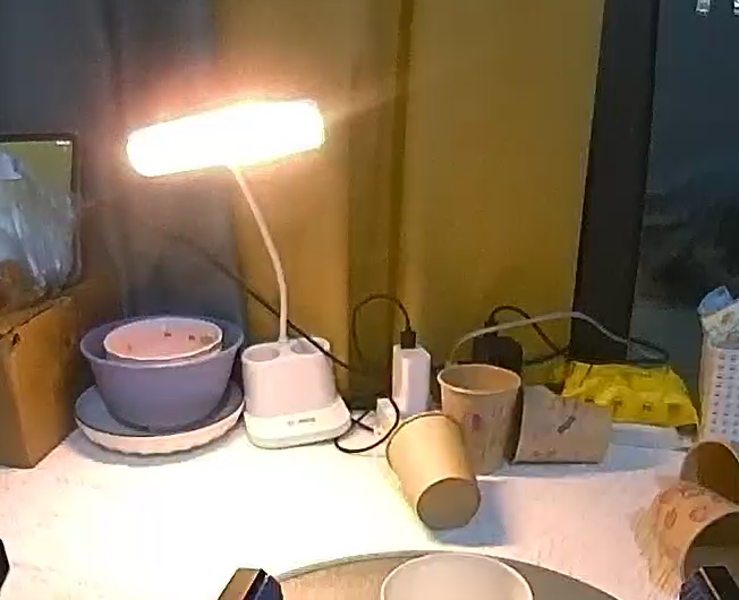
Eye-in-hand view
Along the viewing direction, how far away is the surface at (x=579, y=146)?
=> around 632mm
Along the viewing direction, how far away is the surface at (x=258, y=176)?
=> around 659mm
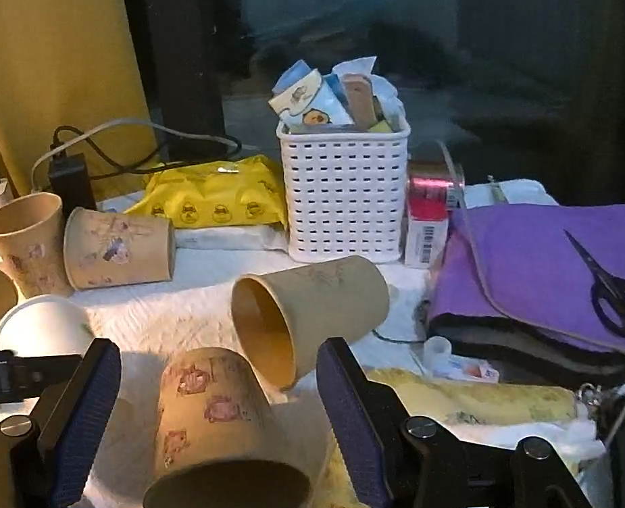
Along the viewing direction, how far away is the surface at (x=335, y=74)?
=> around 320mm
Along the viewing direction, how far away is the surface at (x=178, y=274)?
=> around 346mm
